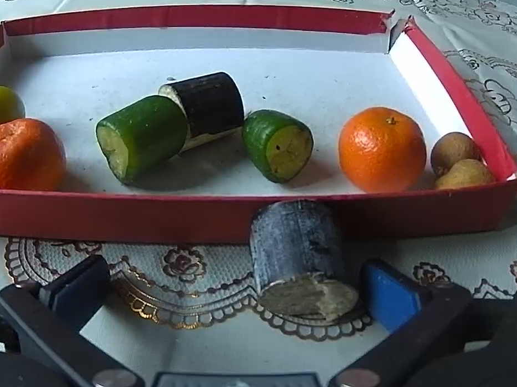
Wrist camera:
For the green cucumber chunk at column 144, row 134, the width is 42 millimeters.
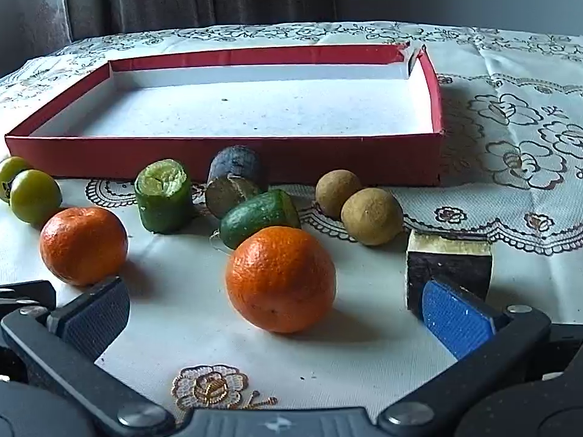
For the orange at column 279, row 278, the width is 41 millimeters.
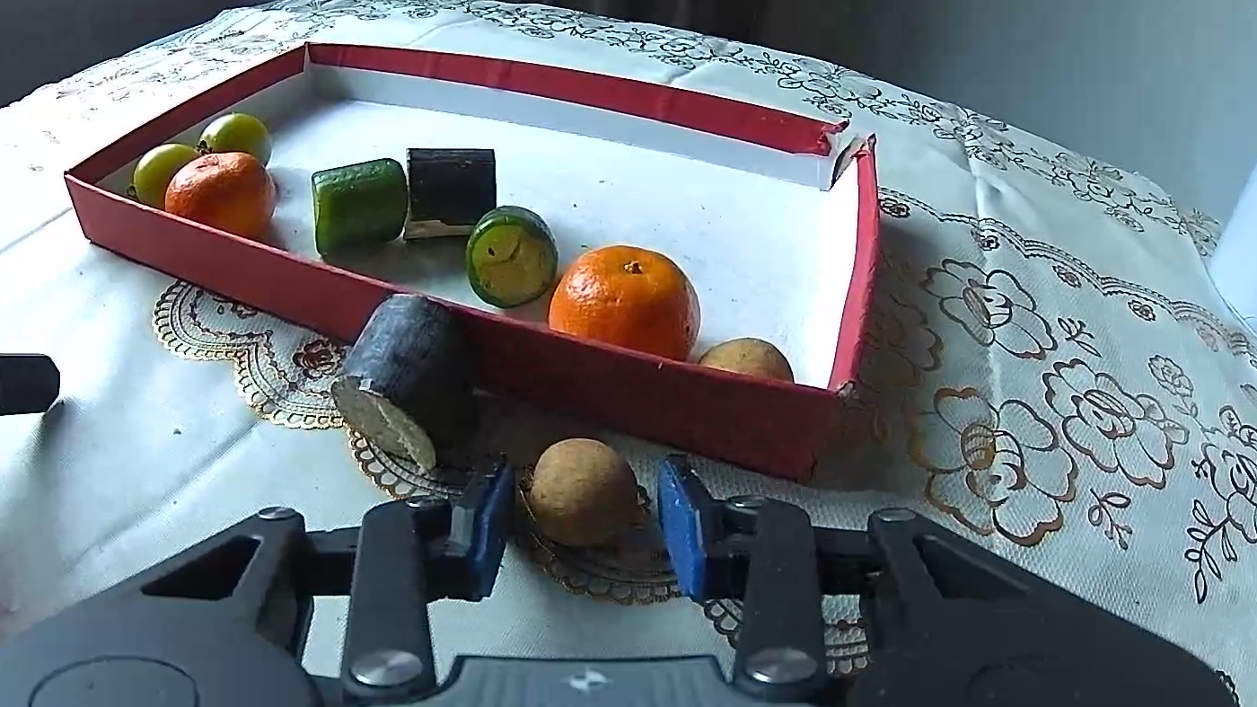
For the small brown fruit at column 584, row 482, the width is 25 millimeters.
